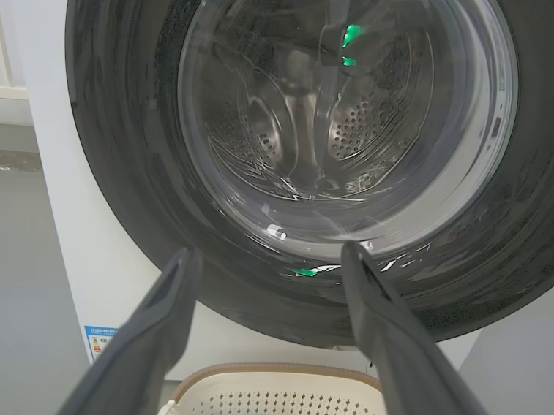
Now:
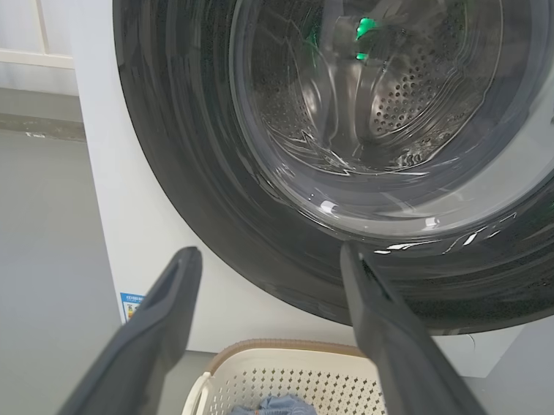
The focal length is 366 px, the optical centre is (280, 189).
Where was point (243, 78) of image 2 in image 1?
[195, 110]
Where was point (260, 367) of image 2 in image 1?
[227, 392]
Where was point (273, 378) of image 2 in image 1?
[240, 402]
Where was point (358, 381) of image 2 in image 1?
[324, 399]
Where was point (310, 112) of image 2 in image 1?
[267, 140]
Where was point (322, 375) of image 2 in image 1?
[288, 396]
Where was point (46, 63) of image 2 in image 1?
[10, 96]
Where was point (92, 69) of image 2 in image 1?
[48, 105]
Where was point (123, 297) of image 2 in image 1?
[87, 330]
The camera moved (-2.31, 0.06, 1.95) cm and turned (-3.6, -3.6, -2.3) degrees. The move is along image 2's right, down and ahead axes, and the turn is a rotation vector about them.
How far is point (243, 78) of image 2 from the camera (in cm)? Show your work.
In image 1: (195, 110)
Lens distortion: small
With the camera's turn undone = (195, 110) rotated by (3.6, 3.6, 2.3) degrees = (221, 84)
Disparity in x = 221 - 243 = -22 px
Pixels from centre = 221 - 280 = -59 px
Depth = (focal length * move right - pixels from centre * move ahead) / disparity = (366 * (-2.31) - (-59) * 1.95) / (-22) = (-845.46 - (-115.05)) / (-22) = -730.41 / (-22) = 33.2 cm
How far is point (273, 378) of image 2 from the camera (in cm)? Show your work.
In image 1: (240, 402)
Lens distortion: small
With the camera's turn undone = (240, 402) rotated by (3.6, 3.6, 2.3) degrees = (256, 370)
Disparity in x = 256 - 273 = -17 px
Pixels from centre = 256 - 280 = -24 px
Depth = (focal length * move right - pixels from centre * move ahead) / disparity = (366 * (-2.31) - (-24) * 1.95) / (-17) = (-845.46 - (-46.8)) / (-17) = -798.66 / (-17) = 47.0 cm
